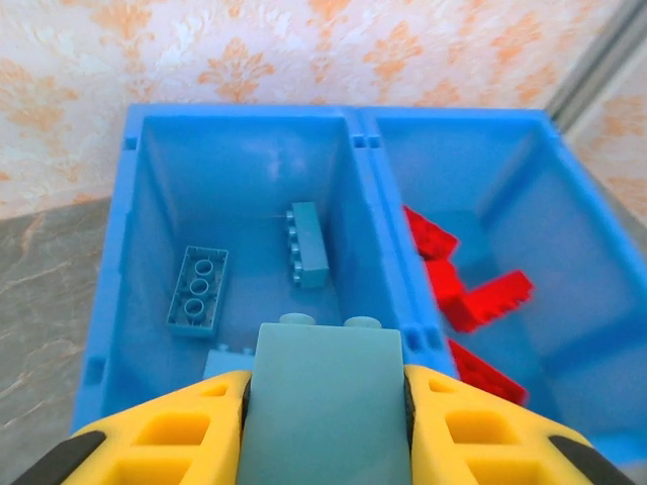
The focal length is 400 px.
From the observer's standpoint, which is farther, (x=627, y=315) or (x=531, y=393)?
(x=531, y=393)

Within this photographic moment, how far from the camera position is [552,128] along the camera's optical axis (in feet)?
0.971

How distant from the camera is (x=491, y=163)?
32.9 cm

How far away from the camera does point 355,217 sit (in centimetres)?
25.9

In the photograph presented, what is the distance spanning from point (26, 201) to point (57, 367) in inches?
5.77

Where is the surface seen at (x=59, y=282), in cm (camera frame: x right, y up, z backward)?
(-19.6, -3.0, -29.8)

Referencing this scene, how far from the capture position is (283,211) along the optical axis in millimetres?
342

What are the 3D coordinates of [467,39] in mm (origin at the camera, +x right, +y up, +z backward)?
(141, 192, -372)

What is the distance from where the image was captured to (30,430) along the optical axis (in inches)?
9.61

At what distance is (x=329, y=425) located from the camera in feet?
0.237

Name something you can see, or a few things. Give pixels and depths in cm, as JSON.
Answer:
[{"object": "light blue lego", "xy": [324, 399], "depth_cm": 7.5}, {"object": "translucent blue bin", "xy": [389, 253], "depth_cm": 21.4}]

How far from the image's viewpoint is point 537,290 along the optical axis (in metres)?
0.306

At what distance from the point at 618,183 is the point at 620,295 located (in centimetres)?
32.4

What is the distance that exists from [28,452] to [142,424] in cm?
24.7

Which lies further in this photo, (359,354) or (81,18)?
(81,18)

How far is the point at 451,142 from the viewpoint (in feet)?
1.001

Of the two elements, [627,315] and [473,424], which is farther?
[627,315]

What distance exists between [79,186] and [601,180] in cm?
58.6
